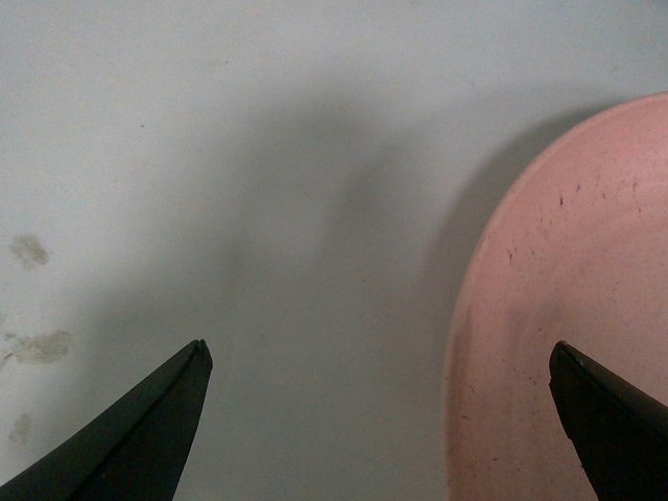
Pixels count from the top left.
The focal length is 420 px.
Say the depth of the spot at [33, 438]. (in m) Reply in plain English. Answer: Close to 0.114 m.
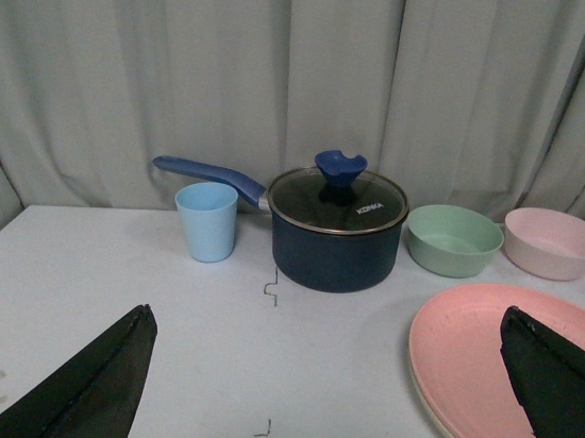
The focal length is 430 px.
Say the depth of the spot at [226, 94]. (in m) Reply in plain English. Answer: Close to 0.533 m.
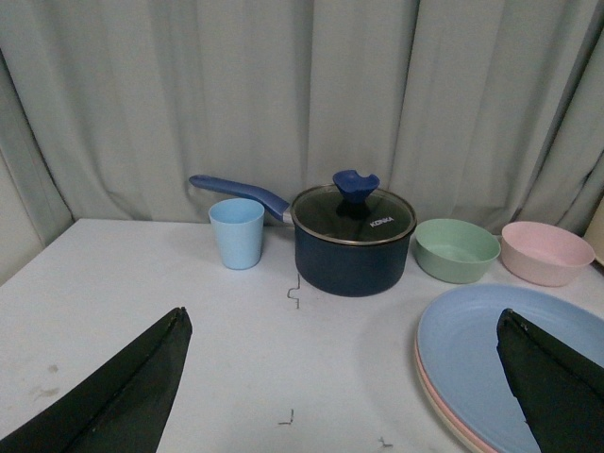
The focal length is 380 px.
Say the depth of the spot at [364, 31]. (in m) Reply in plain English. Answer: Close to 0.465 m.
